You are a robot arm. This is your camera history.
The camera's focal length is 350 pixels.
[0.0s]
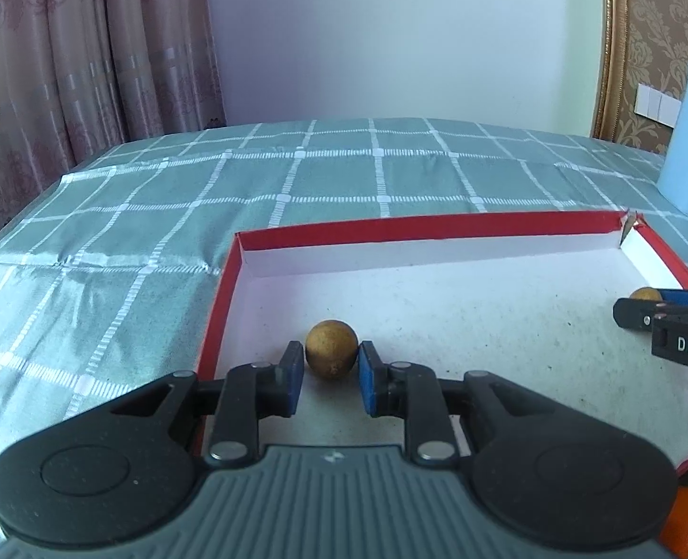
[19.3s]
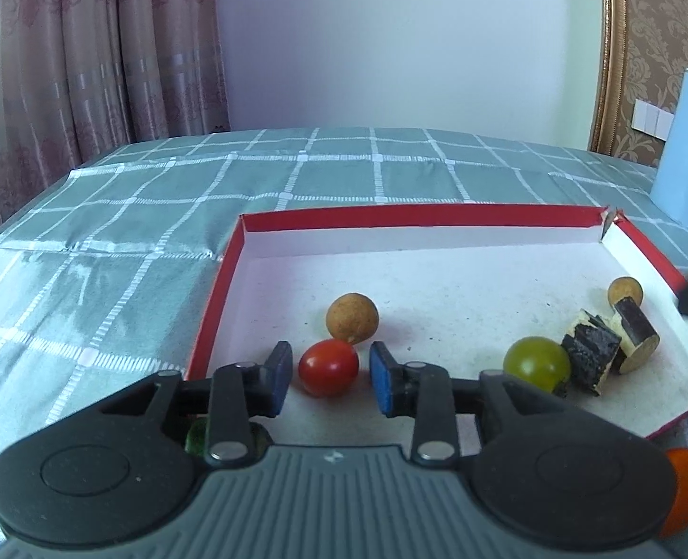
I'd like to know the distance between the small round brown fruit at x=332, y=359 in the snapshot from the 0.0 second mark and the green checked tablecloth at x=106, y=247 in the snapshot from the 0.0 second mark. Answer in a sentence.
They're about 9.6 inches apart.
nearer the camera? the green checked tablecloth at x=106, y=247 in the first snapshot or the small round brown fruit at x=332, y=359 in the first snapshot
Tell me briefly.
Should be the small round brown fruit.
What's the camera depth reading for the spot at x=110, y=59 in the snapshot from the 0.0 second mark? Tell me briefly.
24.6 inches.
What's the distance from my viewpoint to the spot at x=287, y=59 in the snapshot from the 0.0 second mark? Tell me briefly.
Roughly 37.9 inches.
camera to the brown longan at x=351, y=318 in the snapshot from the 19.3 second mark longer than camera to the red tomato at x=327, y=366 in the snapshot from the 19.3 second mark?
Yep
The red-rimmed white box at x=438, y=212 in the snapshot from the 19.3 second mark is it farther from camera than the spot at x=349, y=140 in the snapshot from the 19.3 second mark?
Nope
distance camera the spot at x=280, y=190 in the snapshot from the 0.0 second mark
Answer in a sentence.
The spot at x=280, y=190 in the snapshot from the 0.0 second mark sits about 12.9 inches away.
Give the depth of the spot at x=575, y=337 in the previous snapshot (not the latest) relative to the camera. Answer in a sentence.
It's about 7.0 inches away.
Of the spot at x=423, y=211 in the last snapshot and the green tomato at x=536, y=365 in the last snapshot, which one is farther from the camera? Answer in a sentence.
The spot at x=423, y=211 in the last snapshot sits farther back.
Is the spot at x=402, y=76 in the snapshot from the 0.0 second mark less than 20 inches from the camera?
Nope
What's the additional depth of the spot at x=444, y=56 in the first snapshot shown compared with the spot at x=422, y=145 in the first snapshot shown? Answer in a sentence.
The spot at x=444, y=56 in the first snapshot shown is farther by 16.8 inches.
